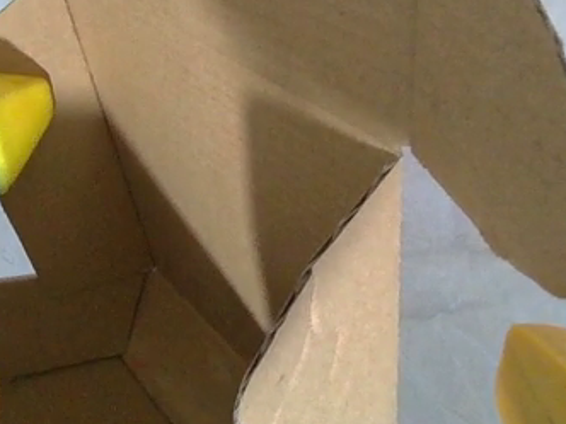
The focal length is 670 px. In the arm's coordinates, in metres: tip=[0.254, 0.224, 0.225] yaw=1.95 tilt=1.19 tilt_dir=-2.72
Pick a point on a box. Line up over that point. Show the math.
Box: at (261, 26)
Spot straight below the gripper: (258, 413)
Offset right in the picture ~ 0.005 m
Offset up in the picture ~ 0.074 m
Picture right, in the arm's axes = (cos(yaw), sin(yaw)) = (cos(1.95), sin(1.95)) = (-0.370, 0.929)
Picture up, in the arm's axes = (-sin(yaw), cos(yaw)) = (-0.929, -0.370)
Move = offset right * picture right + offset up * picture up = 0.005 * (-0.370, 0.929) + 0.074 * (-0.929, -0.370) = (-0.071, -0.023) m
Goal = tip + move = (0.254, 0.224) + (-0.071, -0.023) = (0.183, 0.201) m
Length of the move = sqrt((-0.071)**2 + (-0.023)**2) = 0.075 m
Already lined up (within 0.02 m)? 0.075 >= 0.02, so no
